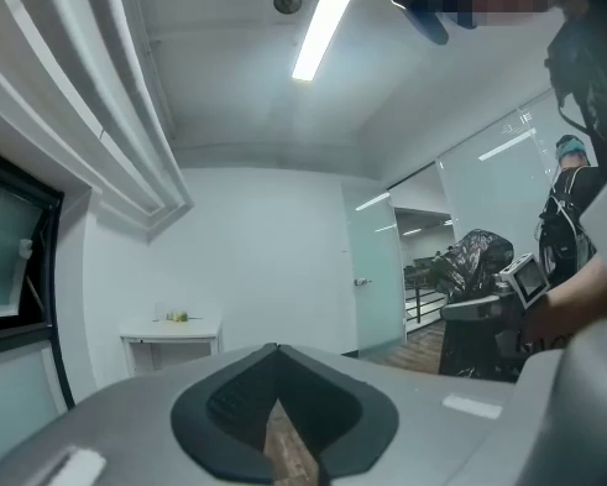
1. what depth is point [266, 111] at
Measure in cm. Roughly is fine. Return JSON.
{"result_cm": 234}
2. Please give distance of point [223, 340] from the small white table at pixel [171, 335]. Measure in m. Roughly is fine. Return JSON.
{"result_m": 0.77}
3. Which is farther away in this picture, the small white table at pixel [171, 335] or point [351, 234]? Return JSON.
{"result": "point [351, 234]"}
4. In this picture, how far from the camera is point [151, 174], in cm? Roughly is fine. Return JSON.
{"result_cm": 122}
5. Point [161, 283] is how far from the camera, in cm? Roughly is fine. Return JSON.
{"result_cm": 168}
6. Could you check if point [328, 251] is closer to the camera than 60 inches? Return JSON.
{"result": false}
